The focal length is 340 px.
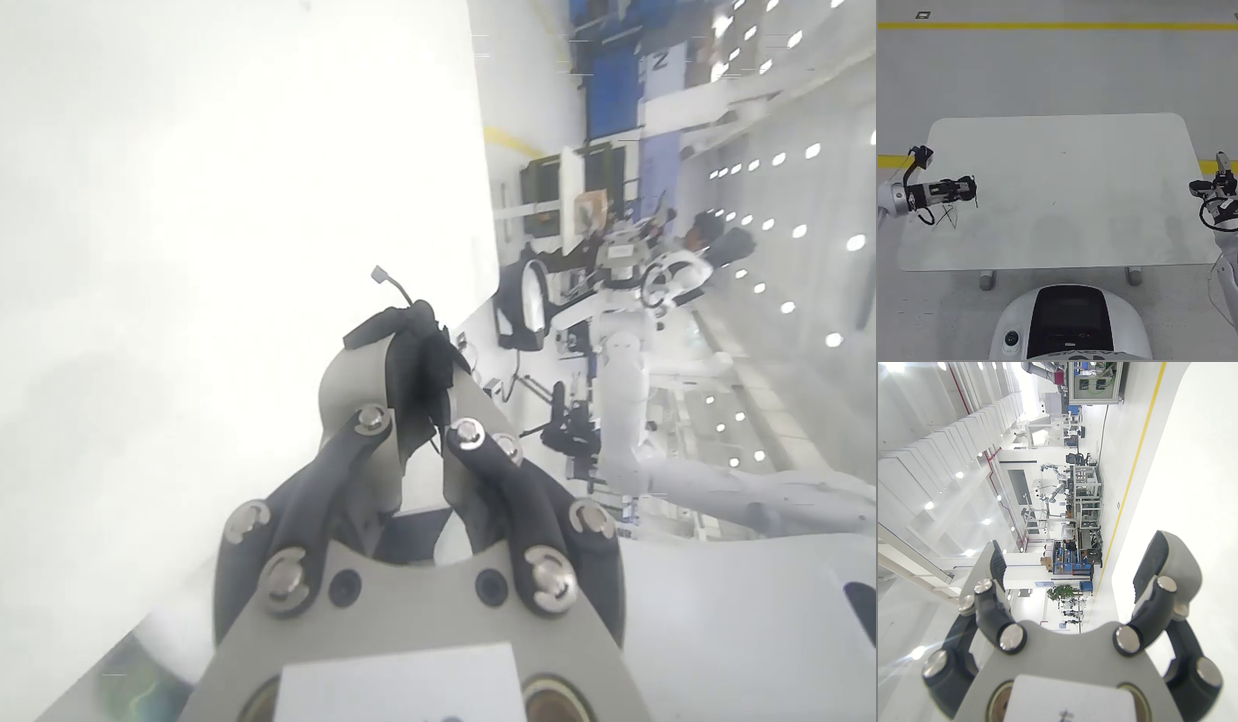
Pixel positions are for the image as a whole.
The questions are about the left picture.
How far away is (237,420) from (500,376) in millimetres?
2748

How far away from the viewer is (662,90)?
16.497ft

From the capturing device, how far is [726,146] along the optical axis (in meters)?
5.373

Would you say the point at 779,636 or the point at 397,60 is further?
the point at 397,60

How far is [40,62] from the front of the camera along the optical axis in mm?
169

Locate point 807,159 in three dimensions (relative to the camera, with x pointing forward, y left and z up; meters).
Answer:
(4.754, -5.084, 2.809)

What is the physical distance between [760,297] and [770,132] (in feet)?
7.832

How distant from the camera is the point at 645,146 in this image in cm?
529.1

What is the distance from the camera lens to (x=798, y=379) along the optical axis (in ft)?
16.797

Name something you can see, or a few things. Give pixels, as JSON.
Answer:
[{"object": "thin black plastic zip tie", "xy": [378, 273]}]

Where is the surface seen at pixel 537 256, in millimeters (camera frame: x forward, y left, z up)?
(3126, -909, 974)

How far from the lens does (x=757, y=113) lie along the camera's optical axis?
4878 mm

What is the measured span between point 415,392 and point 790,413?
6705 millimetres

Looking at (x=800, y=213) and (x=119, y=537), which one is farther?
(x=800, y=213)

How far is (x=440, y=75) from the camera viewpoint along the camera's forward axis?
0.535m

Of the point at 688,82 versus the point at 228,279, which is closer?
the point at 228,279

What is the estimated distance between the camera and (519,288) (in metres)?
2.474

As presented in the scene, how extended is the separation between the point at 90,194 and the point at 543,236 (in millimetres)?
3516
